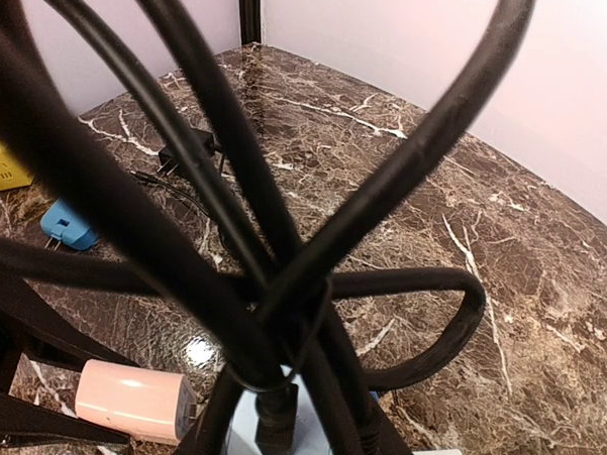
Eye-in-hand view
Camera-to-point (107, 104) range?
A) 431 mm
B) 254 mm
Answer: A
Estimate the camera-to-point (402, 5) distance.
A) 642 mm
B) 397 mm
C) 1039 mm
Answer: B
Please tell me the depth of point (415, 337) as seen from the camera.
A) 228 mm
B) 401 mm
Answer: A
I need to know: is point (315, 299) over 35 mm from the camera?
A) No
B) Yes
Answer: B
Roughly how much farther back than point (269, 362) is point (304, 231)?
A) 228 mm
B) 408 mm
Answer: A
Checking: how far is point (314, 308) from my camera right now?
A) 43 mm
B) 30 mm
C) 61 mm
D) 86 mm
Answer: C
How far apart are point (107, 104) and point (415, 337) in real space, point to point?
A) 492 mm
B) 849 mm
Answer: A
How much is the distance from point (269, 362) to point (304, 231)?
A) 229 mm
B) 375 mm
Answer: A
